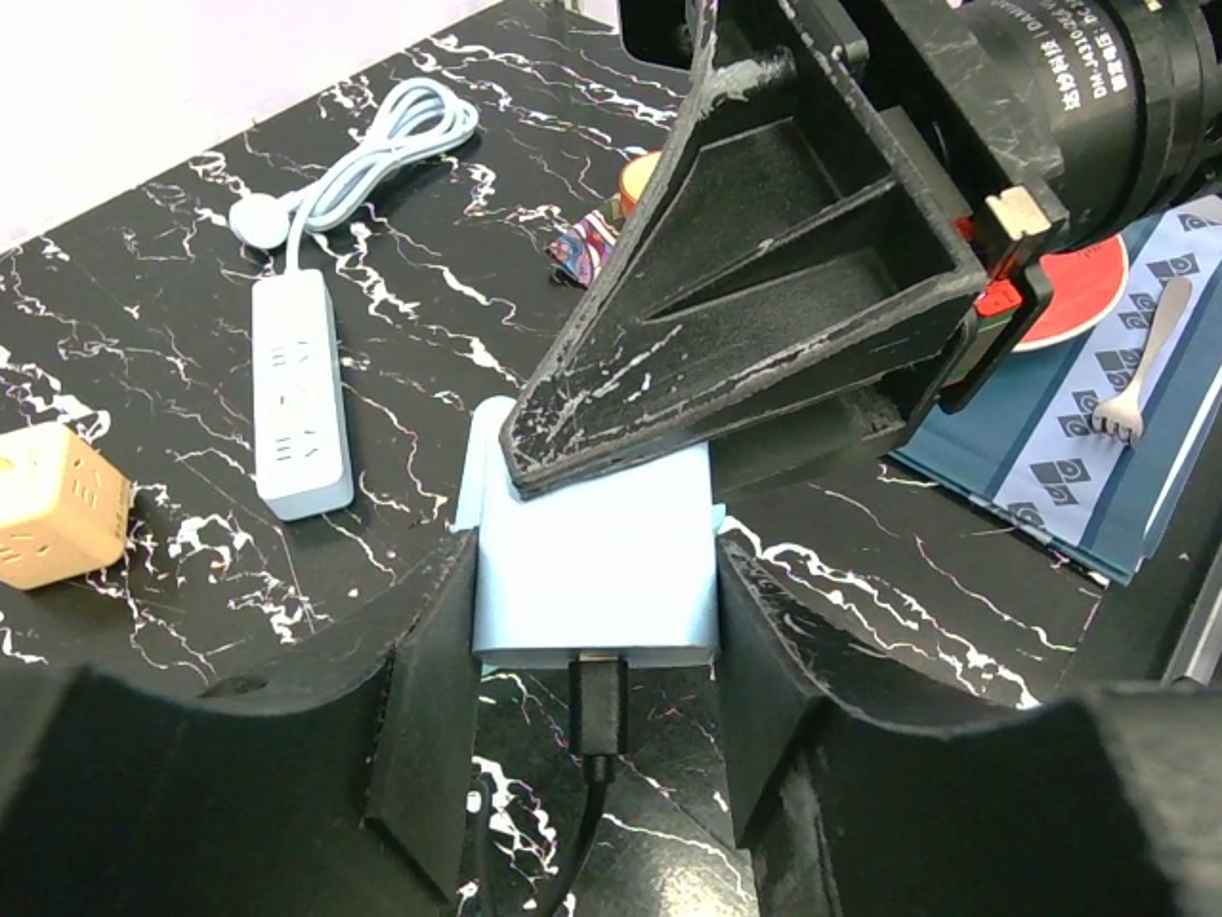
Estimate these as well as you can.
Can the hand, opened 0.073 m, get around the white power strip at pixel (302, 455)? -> Yes.
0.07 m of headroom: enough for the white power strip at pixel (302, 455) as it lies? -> Yes.
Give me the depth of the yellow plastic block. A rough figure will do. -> 0.35 m.
